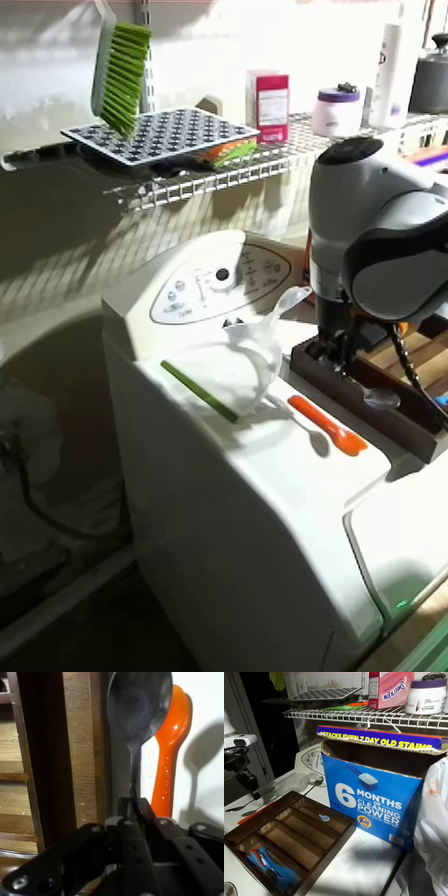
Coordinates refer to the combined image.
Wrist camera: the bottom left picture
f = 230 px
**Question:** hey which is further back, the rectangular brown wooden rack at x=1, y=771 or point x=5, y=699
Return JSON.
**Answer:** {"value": "rectangular brown wooden rack at x=1, y=771"}

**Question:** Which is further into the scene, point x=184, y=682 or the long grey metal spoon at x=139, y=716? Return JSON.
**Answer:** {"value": "point x=184, y=682"}

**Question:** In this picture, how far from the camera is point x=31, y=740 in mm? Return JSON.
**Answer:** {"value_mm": 210}

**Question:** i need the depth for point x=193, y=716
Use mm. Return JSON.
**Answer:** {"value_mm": 227}

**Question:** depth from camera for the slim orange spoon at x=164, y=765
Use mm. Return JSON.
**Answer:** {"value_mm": 235}

